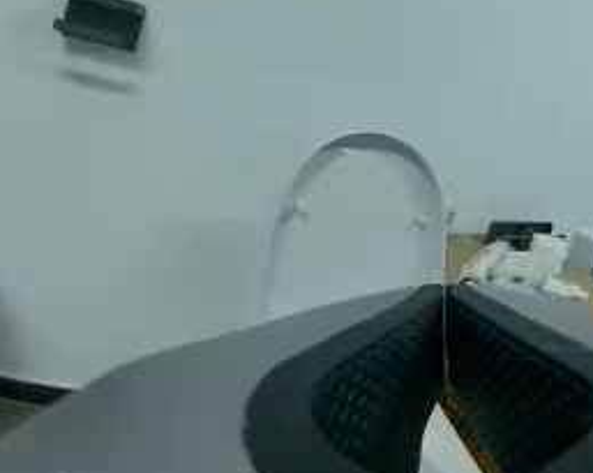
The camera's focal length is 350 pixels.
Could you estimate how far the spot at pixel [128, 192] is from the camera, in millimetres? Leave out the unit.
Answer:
838
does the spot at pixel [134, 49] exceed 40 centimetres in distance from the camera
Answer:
Yes
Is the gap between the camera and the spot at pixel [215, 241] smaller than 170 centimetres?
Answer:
Yes
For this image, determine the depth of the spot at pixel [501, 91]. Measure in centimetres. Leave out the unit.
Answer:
89.8
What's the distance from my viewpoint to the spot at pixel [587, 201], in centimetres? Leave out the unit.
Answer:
123.6
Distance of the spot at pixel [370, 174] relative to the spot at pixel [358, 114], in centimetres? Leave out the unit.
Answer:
25.7
